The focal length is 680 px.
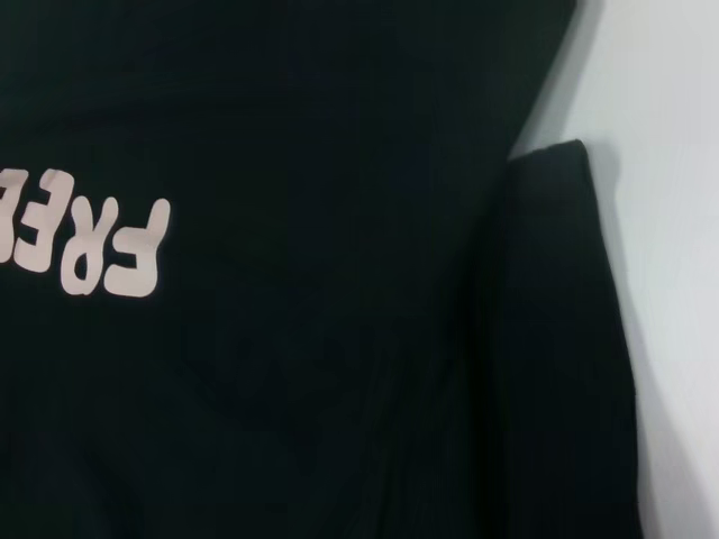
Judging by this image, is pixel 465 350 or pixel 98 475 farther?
pixel 98 475

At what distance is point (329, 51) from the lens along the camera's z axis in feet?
0.93

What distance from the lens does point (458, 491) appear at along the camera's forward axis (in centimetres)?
21.4

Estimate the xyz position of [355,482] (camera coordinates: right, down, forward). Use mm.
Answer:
(-4, 72, 233)

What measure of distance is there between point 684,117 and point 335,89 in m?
0.13

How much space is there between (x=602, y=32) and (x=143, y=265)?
8.41 inches

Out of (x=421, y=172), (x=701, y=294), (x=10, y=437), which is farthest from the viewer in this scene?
(x=10, y=437)

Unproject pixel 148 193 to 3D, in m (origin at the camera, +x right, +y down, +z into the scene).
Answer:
(-0.104, -0.037, 0.327)

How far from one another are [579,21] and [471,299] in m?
0.10

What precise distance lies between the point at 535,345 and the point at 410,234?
0.199 ft

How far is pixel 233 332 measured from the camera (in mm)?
277

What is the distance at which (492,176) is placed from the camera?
9.16 inches

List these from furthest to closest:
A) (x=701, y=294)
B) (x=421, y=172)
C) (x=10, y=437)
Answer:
1. (x=10, y=437)
2. (x=421, y=172)
3. (x=701, y=294)

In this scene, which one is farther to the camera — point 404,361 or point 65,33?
point 65,33

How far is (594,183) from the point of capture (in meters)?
0.22

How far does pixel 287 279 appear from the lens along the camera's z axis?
0.883 feet

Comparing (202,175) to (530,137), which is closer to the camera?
(530,137)

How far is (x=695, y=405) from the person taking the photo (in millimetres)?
187

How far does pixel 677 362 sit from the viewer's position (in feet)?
0.63

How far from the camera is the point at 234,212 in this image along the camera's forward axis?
295mm

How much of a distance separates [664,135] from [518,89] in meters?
0.05

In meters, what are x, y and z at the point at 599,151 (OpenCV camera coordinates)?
(0.074, -0.038, 0.217)

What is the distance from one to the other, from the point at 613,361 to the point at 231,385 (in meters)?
0.14
